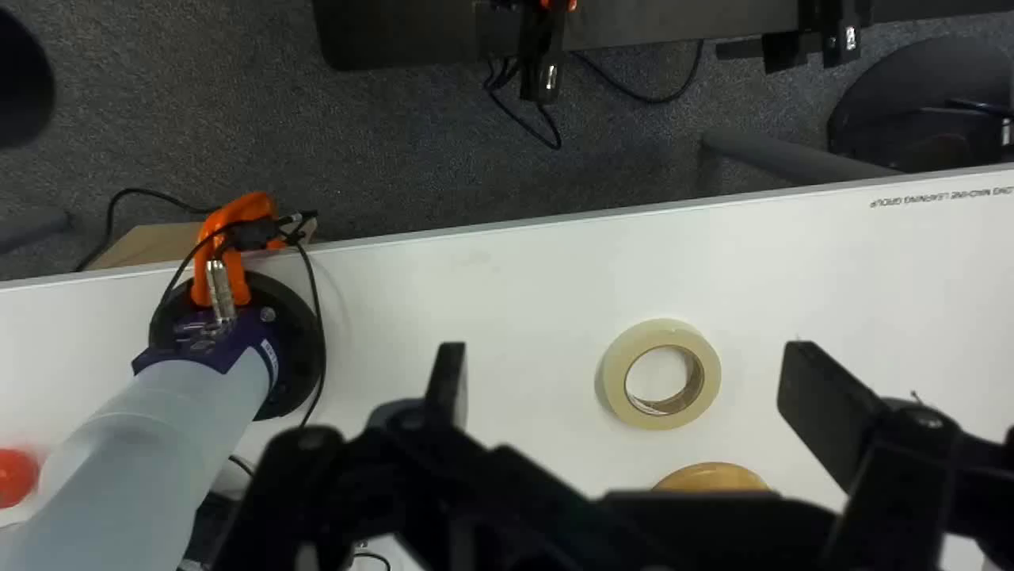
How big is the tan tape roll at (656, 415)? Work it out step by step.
True size ≈ 11.7 cm
Edges: (618, 417), (700, 334)
Size in the image = √((700 - 618)² + (417 - 334)²) = 117 px
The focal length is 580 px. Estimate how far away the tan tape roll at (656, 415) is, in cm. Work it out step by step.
Distance = focal length · true size / size in the image = 580 · 11.7 / 117 = 58.0 cm
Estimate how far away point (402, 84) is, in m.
1.288
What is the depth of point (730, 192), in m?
1.412
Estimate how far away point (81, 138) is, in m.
1.297
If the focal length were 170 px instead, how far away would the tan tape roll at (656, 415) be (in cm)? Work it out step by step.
Distance = focal length · true size / size in the image = 170 · 11.7 / 117 = 17.0 cm
